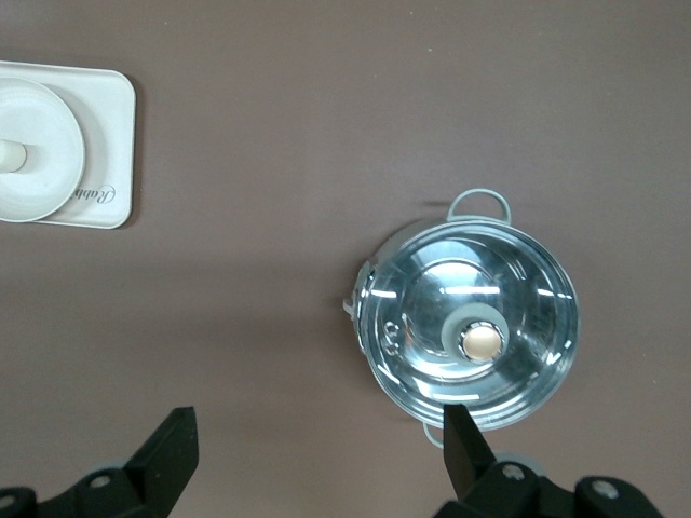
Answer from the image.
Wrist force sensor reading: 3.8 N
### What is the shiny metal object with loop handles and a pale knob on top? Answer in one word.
Pot

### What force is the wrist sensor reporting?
3.8 N

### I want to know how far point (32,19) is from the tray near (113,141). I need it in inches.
The segment joining point (32,19) and the tray near (113,141) has a length of 7.9 inches.

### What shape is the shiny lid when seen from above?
Round

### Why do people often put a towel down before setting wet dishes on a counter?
The towel soaks up the dripping water and keeps the counter dry.

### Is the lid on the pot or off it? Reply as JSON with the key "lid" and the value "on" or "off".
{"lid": "on"}

